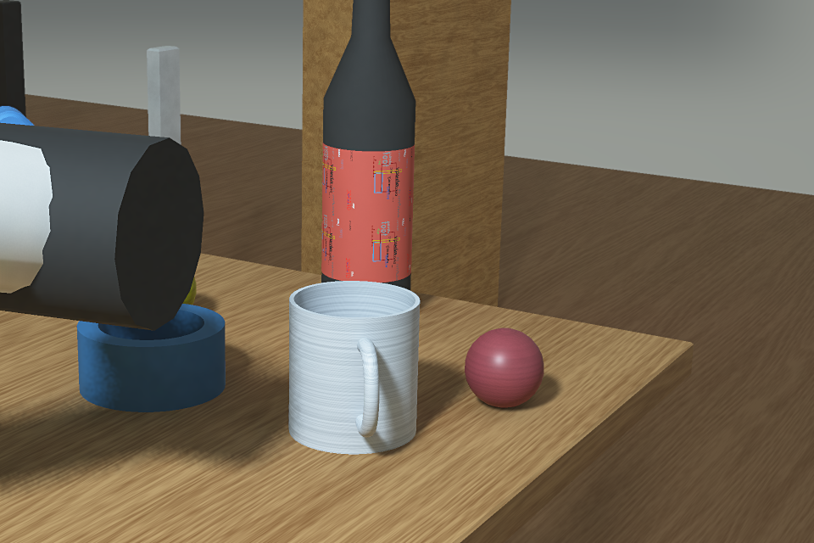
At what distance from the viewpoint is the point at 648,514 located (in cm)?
261.7

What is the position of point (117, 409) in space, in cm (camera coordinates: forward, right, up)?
(101.2, -20.3, -9.6)

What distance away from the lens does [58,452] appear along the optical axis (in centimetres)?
93.8

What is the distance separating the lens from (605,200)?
5.085m

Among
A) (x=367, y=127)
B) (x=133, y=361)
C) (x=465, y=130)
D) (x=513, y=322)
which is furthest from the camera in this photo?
(x=465, y=130)

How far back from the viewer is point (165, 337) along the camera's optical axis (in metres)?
1.090

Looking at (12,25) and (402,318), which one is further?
(12,25)

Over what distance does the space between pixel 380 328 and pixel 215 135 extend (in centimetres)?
525.9

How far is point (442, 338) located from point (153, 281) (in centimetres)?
44.4

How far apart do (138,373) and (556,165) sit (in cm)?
475.8

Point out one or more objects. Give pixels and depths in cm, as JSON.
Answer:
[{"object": "mug", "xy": [353, 366], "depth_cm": 93.1}]

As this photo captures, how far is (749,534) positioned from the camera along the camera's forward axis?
8.358 ft

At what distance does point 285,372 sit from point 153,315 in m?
0.323

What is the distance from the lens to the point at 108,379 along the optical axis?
3.310 ft

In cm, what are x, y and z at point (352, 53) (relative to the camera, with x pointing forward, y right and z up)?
(116.2, -4.4, 17.5)

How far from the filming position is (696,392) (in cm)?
323.7

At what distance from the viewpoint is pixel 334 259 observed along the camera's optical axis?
3.923ft

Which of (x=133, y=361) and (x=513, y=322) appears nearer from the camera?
(x=133, y=361)
